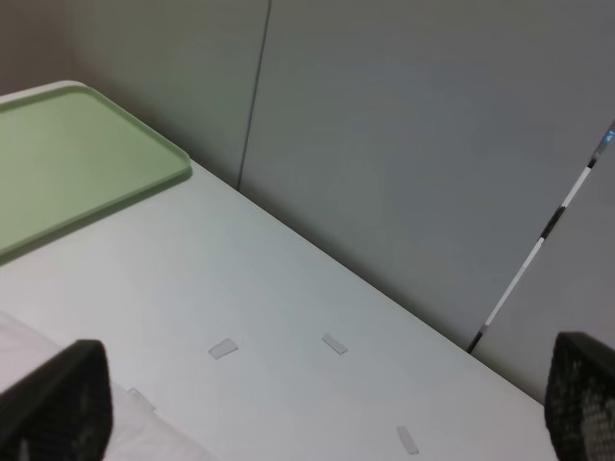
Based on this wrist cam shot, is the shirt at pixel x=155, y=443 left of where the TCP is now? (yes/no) Yes
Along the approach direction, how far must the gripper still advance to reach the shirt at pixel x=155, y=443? 285 mm forward.
